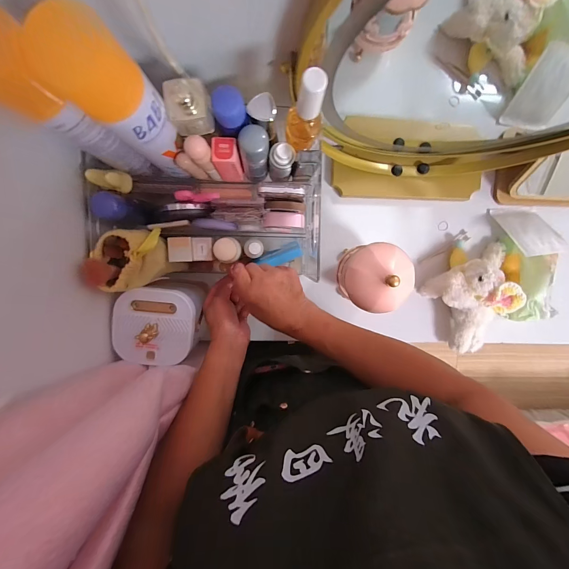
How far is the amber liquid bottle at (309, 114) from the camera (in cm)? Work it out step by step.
Edges: (312, 66), (298, 152)
Actual size: about 9.5 cm
Size in the image = sqrt((312 - 298)^2 + (152 - 66)^2) = 87 px
Focal length: about 280 px
Depth = focal length * actual size / size in the image = 280 * 9.5 / 87 = 30.6 cm
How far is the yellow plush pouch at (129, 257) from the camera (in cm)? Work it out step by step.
Edges: (98, 265), (181, 265)
Actual size: about 12.2 cm
Size in the image = 181 - 98 = 83 px
Depth = focal length * actual size / size in the image = 280 * 12.2 / 83 = 41.2 cm
